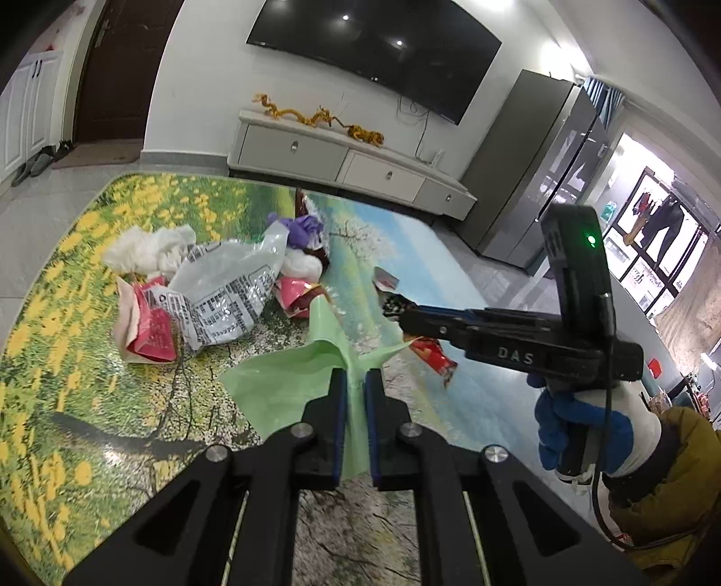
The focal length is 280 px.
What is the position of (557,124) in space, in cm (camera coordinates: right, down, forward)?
(144.8, -129.2, 127.3)

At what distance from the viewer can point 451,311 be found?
214 millimetres

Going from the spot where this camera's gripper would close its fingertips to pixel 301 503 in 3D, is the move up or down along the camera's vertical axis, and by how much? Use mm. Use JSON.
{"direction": "down", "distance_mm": 83}

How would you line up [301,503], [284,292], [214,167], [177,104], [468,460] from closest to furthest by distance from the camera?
[468,460], [301,503], [284,292], [177,104], [214,167]

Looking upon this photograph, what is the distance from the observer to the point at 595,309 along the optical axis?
0.11m

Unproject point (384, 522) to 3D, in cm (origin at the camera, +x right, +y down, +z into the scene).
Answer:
(1.8, 14.0, 13.5)

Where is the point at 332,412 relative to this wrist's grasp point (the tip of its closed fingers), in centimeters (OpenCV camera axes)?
(-0.8, 0.2, -4.1)

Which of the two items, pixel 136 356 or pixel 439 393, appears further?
pixel 439 393

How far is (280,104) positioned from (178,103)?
63.8 cm

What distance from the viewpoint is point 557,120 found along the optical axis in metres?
1.26

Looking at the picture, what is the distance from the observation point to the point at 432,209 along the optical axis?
1.94 m

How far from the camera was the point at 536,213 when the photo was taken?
73.52 inches

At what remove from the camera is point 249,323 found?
194 millimetres

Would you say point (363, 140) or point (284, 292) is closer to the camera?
point (284, 292)

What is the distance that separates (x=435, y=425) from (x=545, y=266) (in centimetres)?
304.0

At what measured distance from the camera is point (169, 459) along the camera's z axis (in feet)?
0.38

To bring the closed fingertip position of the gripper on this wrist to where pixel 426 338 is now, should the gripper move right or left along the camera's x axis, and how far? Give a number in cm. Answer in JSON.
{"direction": "right", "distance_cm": 5.1}

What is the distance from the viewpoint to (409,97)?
4.696 feet

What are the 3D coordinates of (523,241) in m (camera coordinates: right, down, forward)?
(1.475, -0.550, 2.089)

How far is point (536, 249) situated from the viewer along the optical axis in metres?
2.26

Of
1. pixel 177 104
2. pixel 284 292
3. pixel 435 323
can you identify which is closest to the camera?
pixel 435 323

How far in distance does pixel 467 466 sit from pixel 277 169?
1.56 meters

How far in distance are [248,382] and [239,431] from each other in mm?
35

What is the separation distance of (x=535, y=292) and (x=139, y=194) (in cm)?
274.0

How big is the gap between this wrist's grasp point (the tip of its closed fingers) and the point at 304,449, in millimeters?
62

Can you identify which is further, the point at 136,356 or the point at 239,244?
the point at 239,244

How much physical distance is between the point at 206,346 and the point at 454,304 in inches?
11.96
